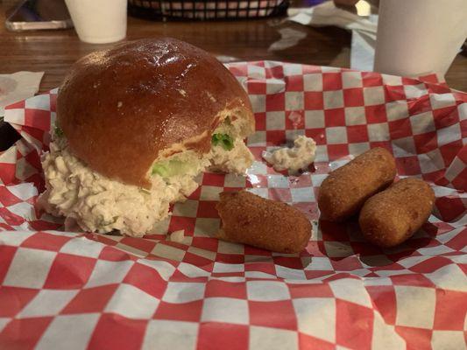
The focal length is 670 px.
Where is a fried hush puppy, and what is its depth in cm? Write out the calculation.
Position in the image: (262, 222)
Opposite edges: (215, 207), (309, 237)
Size in pixels = √((309 - 215)² + (237 - 207)²) = 99 px
Physical size ≈ 5.3 cm
Depth = focal length × physical size / size in pixels = 670 × 5.3 / 99 = 35.9 cm
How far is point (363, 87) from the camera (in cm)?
44.6
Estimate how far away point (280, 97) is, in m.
0.46
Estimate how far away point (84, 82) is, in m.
0.36
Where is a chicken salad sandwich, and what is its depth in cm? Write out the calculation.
Position in the image: (142, 135)
Opposite edges: (42, 206), (228, 70)
Size in pixels = √((228 - 42)² + (206 - 70)²) = 230 px
Physical size ≈ 12.3 cm
Depth = focal length × physical size / size in pixels = 670 × 12.3 / 230 = 35.8 cm
